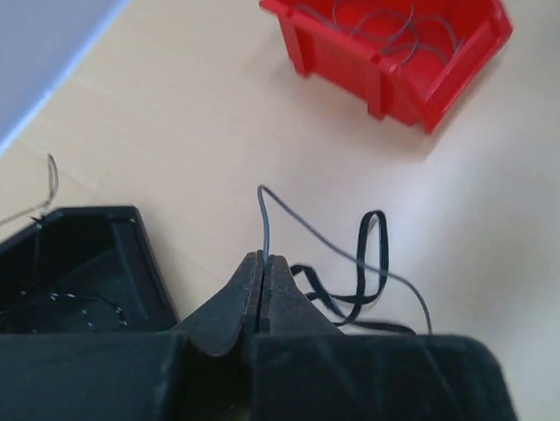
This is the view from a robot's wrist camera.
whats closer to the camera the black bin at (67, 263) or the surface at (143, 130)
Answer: black bin at (67, 263)
